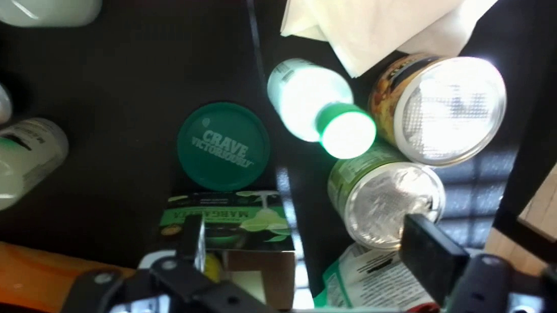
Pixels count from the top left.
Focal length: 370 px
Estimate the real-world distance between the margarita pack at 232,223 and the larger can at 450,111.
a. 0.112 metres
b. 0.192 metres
b
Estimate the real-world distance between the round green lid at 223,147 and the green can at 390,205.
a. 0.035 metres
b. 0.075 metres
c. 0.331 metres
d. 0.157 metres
d
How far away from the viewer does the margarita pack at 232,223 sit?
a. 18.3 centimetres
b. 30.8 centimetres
b
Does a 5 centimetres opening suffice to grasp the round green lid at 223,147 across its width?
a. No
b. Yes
a
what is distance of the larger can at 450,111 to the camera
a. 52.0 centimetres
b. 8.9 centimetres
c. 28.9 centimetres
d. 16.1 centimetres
c
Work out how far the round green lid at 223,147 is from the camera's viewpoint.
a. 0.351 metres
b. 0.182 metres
a
